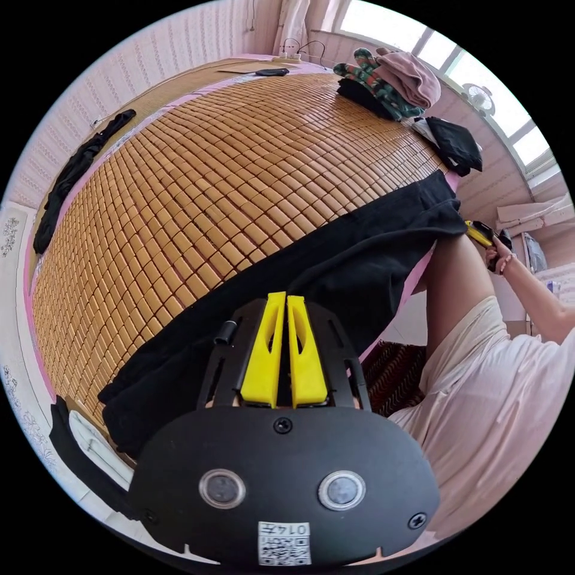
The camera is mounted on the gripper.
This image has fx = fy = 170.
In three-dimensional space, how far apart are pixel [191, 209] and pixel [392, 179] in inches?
17
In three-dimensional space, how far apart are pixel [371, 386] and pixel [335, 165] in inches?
24
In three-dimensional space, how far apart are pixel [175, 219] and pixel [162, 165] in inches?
7
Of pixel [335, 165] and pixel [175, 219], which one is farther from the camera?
pixel [335, 165]
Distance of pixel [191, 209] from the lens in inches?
10
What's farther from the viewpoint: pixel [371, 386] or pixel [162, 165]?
pixel [371, 386]
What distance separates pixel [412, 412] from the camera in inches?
9
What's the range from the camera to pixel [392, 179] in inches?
11
